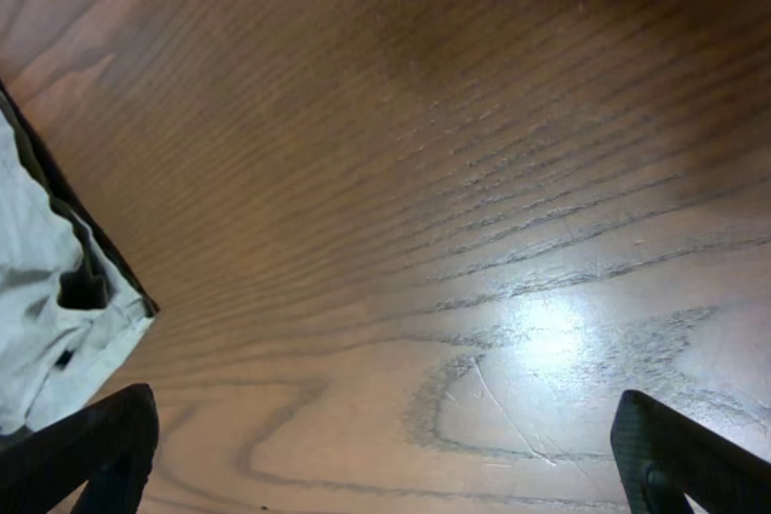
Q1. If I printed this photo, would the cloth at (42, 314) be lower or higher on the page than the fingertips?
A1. higher

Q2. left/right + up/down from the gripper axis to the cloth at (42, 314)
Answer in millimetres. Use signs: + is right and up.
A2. (-229, -91)

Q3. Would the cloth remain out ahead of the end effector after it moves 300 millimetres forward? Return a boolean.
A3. false

